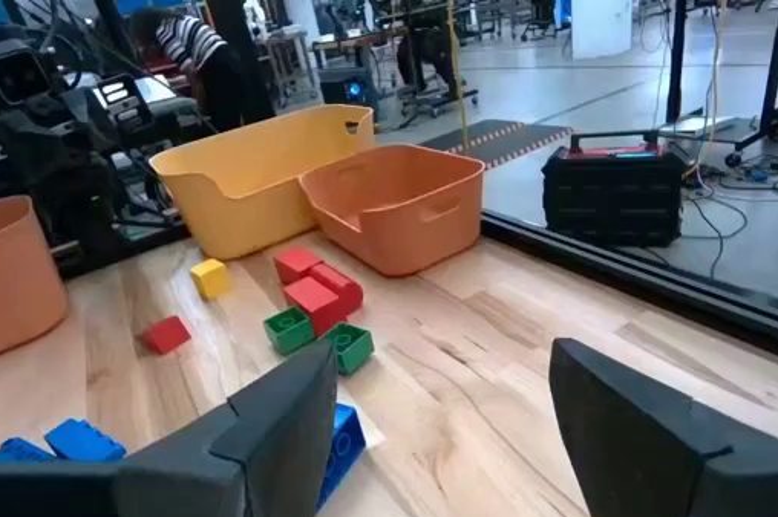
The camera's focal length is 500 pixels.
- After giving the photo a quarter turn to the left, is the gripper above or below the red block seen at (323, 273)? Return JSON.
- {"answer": "above"}
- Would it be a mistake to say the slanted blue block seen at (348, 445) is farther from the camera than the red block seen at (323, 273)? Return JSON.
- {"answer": "yes"}
